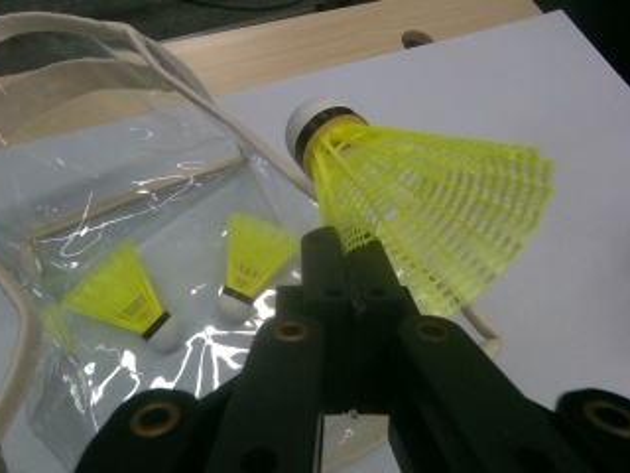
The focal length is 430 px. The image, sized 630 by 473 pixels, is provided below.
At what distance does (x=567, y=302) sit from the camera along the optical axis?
0.44 metres

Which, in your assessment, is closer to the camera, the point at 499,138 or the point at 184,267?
the point at 184,267

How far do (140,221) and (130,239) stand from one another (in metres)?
0.02

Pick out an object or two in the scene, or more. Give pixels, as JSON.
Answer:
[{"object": "yellow shuttlecock", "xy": [428, 198]}]

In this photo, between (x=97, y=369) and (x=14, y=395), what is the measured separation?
0.19 meters

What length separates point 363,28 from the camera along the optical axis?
0.55 m

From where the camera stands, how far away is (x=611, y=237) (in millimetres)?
485

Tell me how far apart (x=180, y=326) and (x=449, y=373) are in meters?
0.29

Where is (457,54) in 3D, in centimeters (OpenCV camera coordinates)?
(18.0, -23.0, 54.5)

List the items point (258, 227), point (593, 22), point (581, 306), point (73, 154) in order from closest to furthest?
point (258, 227) → point (73, 154) → point (581, 306) → point (593, 22)

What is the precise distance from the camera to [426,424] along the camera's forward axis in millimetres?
61

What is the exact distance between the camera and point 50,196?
0.34m

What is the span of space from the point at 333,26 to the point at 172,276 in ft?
1.26

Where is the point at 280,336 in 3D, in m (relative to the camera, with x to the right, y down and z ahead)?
(-0.006, 0.017, 0.073)

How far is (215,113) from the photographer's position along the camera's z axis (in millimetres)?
194

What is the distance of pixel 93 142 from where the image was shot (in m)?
0.37

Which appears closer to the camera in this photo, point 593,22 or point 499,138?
point 499,138

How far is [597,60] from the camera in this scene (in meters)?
0.61
